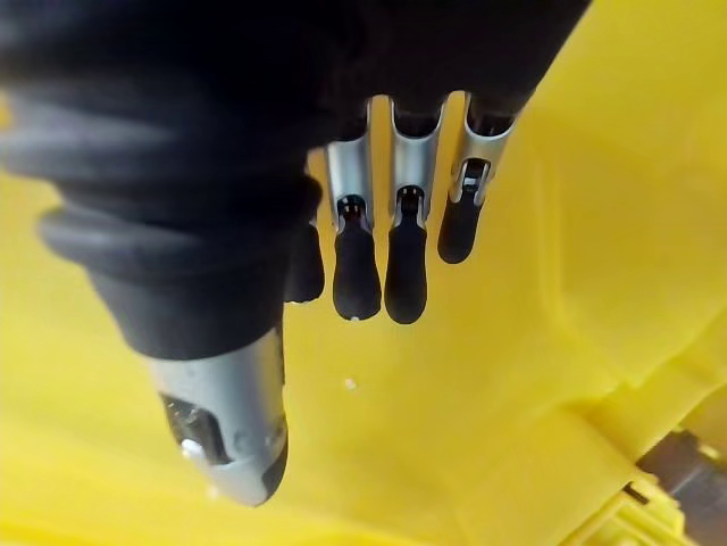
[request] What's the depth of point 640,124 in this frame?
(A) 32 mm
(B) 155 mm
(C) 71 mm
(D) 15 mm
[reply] B
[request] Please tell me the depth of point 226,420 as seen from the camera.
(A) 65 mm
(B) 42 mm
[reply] A
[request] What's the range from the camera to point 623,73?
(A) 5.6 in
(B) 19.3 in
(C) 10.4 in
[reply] A
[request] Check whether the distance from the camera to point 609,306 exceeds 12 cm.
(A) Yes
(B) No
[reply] A
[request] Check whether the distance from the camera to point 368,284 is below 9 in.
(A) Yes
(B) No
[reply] A
